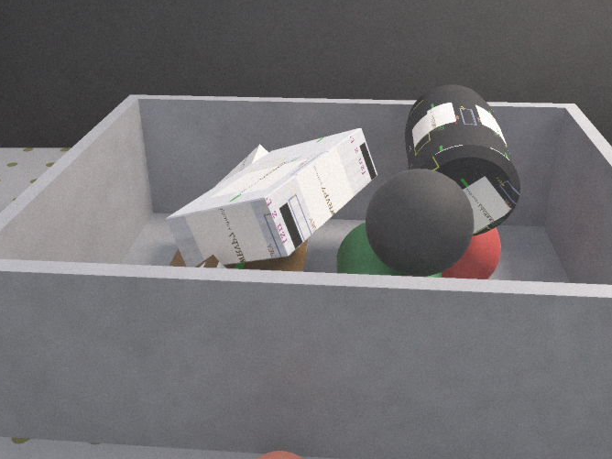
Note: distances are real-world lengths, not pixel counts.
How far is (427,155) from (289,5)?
47.6cm

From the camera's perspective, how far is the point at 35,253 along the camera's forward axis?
421mm

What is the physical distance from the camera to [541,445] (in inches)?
14.33

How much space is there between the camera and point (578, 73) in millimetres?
870

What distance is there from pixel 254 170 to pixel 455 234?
0.143 metres

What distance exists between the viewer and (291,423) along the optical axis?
37.4cm

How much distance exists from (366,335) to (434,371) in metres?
0.042

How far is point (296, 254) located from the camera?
47.4 centimetres

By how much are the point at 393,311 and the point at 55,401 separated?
0.672 feet

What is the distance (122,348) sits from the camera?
359 mm

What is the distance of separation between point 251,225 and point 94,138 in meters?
0.204

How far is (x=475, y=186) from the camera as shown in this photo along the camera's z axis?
43.6 cm

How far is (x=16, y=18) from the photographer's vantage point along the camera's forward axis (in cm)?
85.7

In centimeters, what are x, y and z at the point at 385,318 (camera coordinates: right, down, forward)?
(4.0, 4.5, 33.2)

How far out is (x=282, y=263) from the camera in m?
0.450

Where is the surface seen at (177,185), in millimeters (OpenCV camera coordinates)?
(-124, -42, 634)

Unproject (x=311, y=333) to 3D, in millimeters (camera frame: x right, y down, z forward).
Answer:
(3, 54, 342)

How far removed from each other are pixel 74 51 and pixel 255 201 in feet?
2.067
